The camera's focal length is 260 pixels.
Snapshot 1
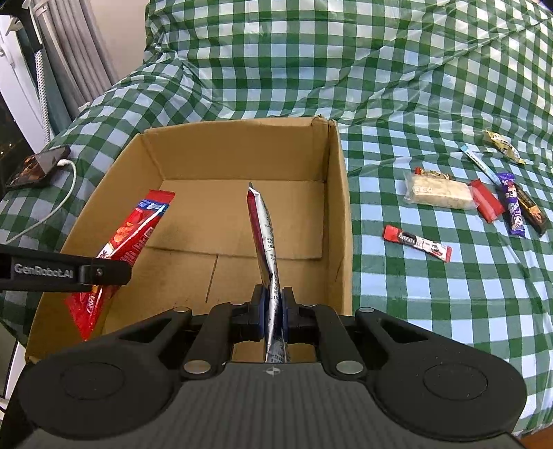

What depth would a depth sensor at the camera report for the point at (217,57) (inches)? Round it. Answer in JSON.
{"estimate_in": 19}
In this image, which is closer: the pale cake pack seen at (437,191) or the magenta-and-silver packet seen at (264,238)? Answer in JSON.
{"estimate": "magenta-and-silver packet"}
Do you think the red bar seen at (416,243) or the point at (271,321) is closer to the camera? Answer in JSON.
{"estimate": "point at (271,321)"}
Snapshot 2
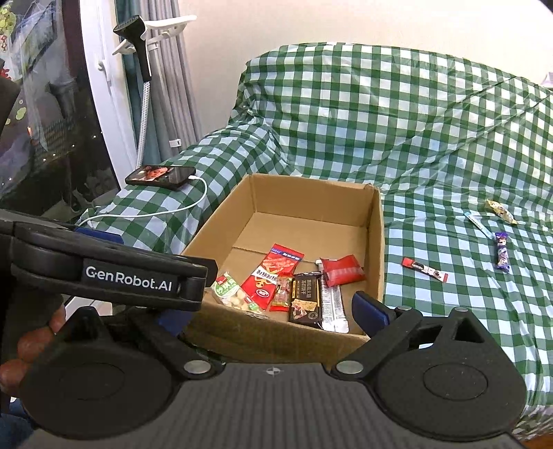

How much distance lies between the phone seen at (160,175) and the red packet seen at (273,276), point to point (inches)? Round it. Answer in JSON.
{"estimate_in": 12}
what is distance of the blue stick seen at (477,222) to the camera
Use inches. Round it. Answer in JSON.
{"estimate_in": 20}
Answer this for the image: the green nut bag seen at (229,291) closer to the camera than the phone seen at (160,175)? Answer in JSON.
{"estimate": true}
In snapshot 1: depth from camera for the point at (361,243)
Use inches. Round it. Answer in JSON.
{"estimate_in": 13}
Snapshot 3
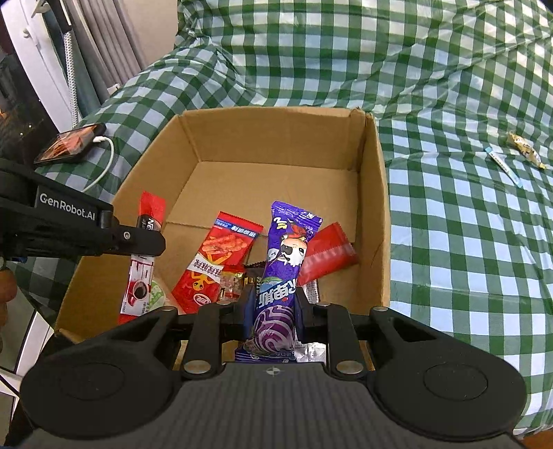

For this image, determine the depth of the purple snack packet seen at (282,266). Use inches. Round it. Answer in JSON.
{"estimate_in": 5}
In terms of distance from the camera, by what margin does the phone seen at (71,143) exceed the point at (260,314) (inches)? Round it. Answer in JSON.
{"estimate_in": 7}
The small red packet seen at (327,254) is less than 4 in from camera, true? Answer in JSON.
{"estimate": false}
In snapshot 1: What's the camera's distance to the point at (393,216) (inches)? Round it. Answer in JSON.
{"estimate_in": 13}
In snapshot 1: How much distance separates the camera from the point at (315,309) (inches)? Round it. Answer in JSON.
{"estimate_in": 4}
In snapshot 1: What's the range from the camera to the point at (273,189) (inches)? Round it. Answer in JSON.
{"estimate_in": 14}
